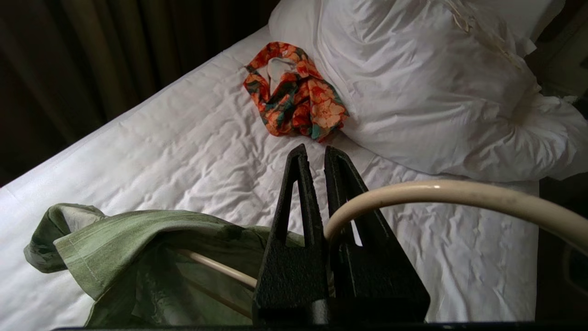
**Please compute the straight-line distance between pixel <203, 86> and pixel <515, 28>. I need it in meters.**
Roughly 1.166 meters.

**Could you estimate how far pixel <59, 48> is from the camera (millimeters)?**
Roughly 1384 millimeters.

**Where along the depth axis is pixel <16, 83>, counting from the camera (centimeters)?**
Roughly 132.4 centimeters.

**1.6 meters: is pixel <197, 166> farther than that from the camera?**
Nope.

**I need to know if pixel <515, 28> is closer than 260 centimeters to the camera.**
Yep.

